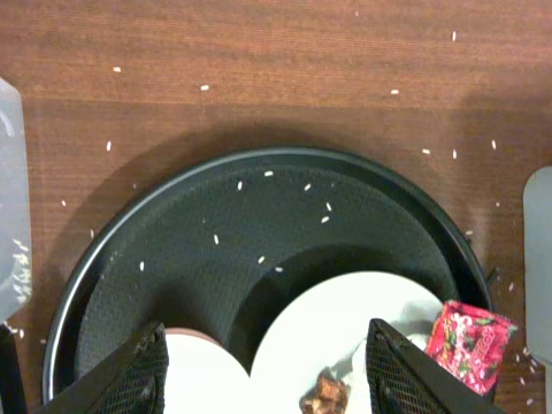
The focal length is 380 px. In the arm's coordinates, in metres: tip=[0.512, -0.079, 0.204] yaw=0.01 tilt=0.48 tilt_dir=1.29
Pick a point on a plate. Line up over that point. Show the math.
Plate: at (316, 334)
Spot straight below the gripper: (229, 250)
Error right in the image ≈ 0.072 m
Error up in the image ≈ -0.070 m
Image right, in the arm's axes = (cos(yaw), sin(yaw)) = (cos(0.01), sin(0.01)) = (1.000, 0.010)
Image up, in the arm's axes = (-sin(yaw), cos(yaw)) = (-0.010, 1.000)
Move = error right × image right + error up × image up = 0.072 × (1.000, 0.010) + (-0.070) × (-0.010, 1.000) = (0.073, -0.069) m
Target = tip + move = (0.512, -0.079) + (0.073, -0.069) = (0.585, -0.148) m
Length of the move = √(0.073² + (-0.069)²) = 0.100 m
Lined up to begin with (within 0.02 m)? 0.100 ≥ 0.02, so no
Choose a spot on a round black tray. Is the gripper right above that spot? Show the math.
Round black tray: at (237, 247)
Spot straight below the gripper: (229, 250)
Error right in the image ≈ 0.006 m
Error up in the image ≈ 0.002 m
Image right, in the arm's axes = (cos(yaw), sin(yaw)) = (cos(0.01), sin(0.01)) = (1.000, 0.010)
Image up, in the arm's axes = (-sin(yaw), cos(yaw)) = (-0.010, 1.000)
Move = error right × image right + error up × image up = 0.006 × (1.000, 0.010) + 0.002 × (-0.010, 1.000) = (0.006, 0.002) m
Target = tip + move = (0.512, -0.079) + (0.006, 0.002) = (0.518, -0.077) m
Length of the move = √(0.006² + 0.002²) = 0.006 m
Lined up (within 0.02 m)? 0.006 < 0.02, so yes
